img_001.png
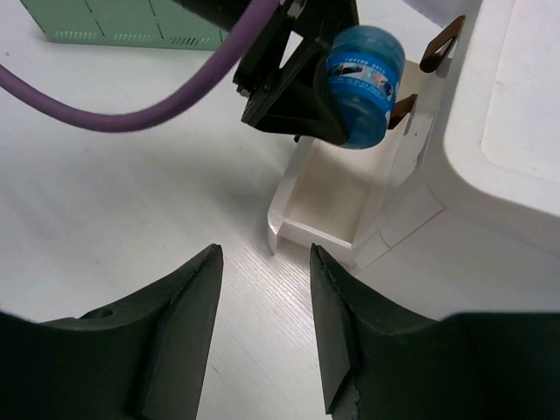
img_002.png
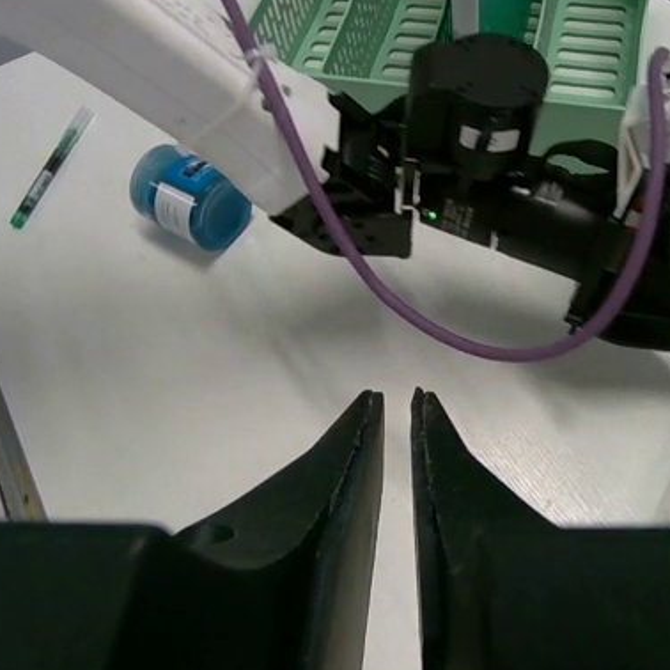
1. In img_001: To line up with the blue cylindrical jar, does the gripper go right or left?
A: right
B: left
A
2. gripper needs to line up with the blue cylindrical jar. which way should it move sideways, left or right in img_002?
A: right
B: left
B
